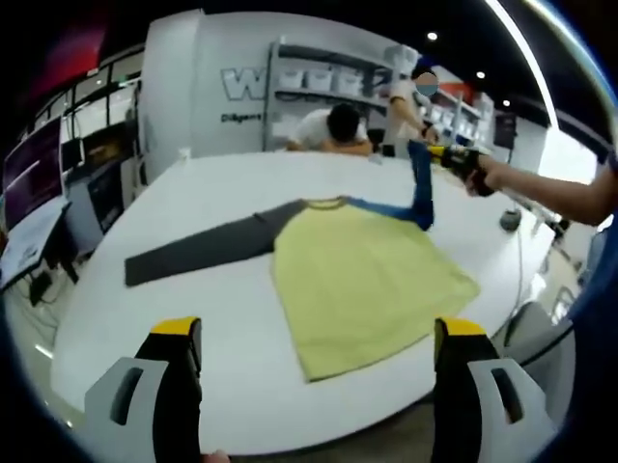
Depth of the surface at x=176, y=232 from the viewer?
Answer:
The depth is 35.3 cm.
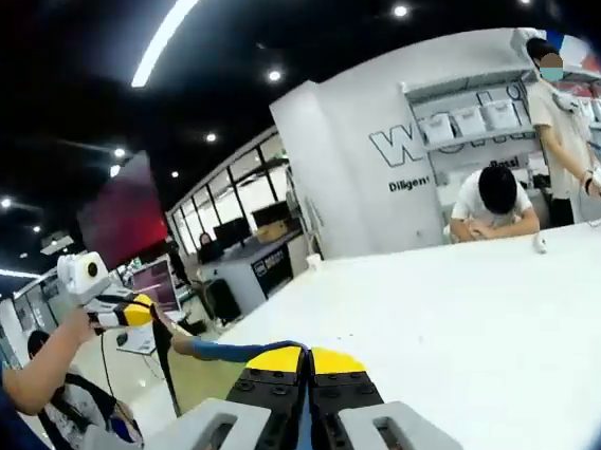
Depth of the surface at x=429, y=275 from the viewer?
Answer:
The depth is 69.4 cm.
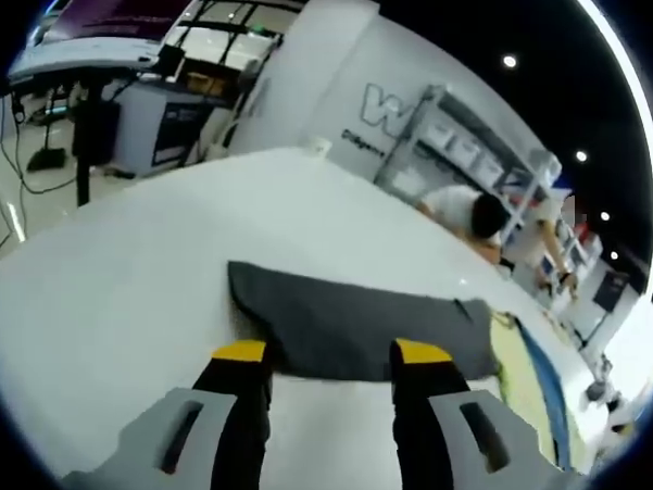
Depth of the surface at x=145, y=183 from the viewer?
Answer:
The depth is 20.3 cm.
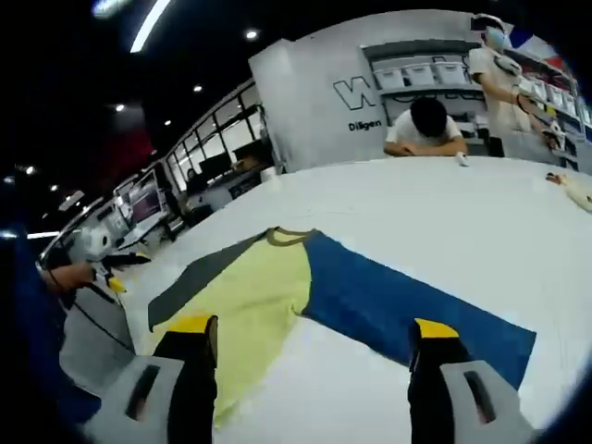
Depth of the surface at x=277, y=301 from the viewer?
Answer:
The depth is 28.8 cm.
